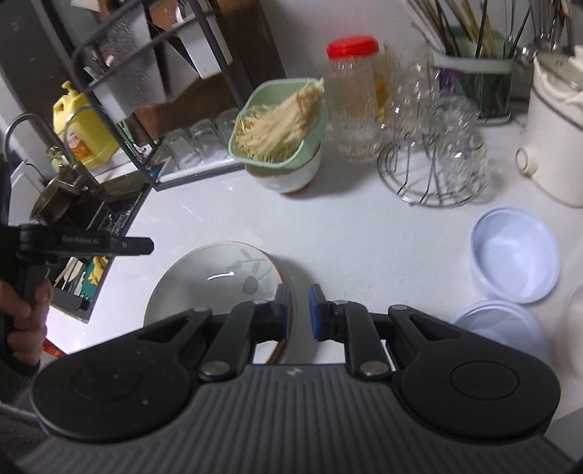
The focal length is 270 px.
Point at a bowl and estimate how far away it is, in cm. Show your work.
Position in the image: (284, 181)
Opposite edges: (257, 181), (319, 166)
Size in the image = √((319 - 257)² + (181 - 166)²) = 64 px
Real size ≈ 9.0 cm
Depth = focal length · real size / size in the image = 270 · 9.0 / 64 = 38.0 cm
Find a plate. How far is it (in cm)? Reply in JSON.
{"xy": [219, 275], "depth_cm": 32.3}
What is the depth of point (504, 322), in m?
0.186
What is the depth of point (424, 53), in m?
0.337
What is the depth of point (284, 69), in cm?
47.6
